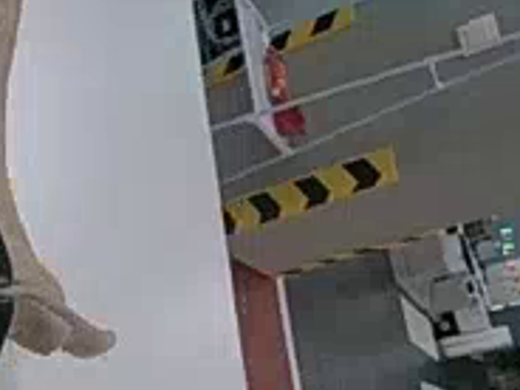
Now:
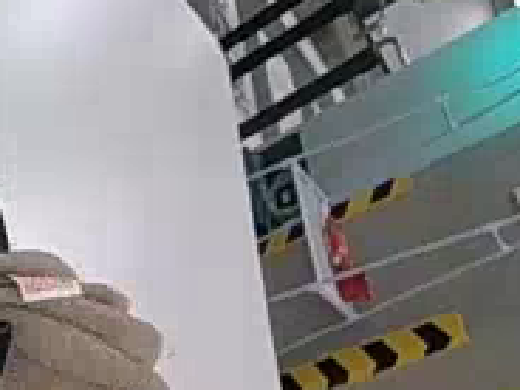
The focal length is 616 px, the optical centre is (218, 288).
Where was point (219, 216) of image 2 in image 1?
out of view
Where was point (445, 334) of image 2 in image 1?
[375, 171]
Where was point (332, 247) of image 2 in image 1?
[271, 78]
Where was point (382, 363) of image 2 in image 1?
[314, 199]
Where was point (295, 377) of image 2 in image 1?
[230, 211]
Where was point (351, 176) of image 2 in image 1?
[294, 4]
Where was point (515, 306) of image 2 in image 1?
[443, 144]
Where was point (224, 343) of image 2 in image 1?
[165, 122]
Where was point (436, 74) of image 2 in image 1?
out of view
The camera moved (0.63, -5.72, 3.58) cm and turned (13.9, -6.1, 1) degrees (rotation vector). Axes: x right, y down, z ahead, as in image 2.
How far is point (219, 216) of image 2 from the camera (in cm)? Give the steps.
Match in image 1: out of view, so can't triangulate
Depth by eye ≈ 60.7 cm
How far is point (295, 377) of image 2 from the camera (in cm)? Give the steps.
Match in image 1: (230, 211)
Lens distortion: small
With the camera's turn undone = (230, 211) rotated by (-13.9, 6.1, -1) degrees = (296, 361)
Shift in y = 361 - 377 = -16 px
Pixels from centre = 361 - 288 = 73 px
Depth = (focal length × move down - pixels from centre × move ahead) / shift = (616 × (-5.72) - 73 × 3.58) / (-16) = (-3523.52 - 261.34) / (-16) = -3784.86 / (-16) = 236.6 cm
